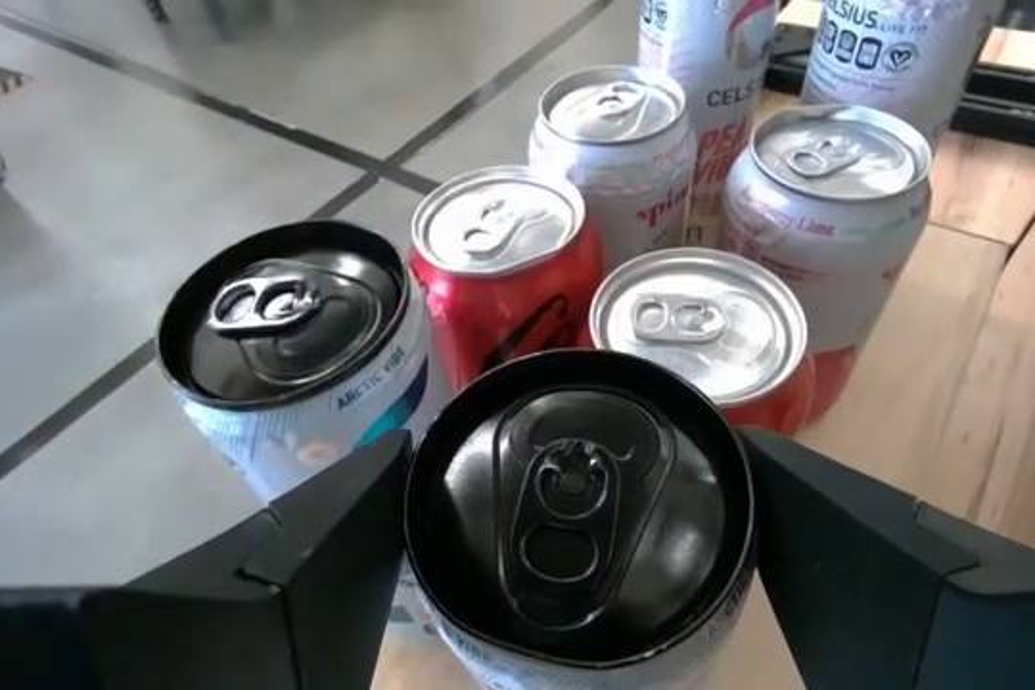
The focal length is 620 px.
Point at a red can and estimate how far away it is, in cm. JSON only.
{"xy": [506, 255], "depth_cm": 17.9}
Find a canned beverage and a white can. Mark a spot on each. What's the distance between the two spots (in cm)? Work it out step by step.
Canned beverage: pixel (827, 184), depth ≈ 19.1 cm
White can: pixel (708, 37), depth ≈ 25.0 cm
Gap across the image ≈ 7.8 cm
Depth gap = 25.0 - 19.1 = 5.9 cm
Distance = √(gap across the image² + depth gap²) = √(7.8² + 5.9²) = 9.8 cm
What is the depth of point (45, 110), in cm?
265.2
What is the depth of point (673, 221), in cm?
24.1
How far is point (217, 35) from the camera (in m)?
3.06
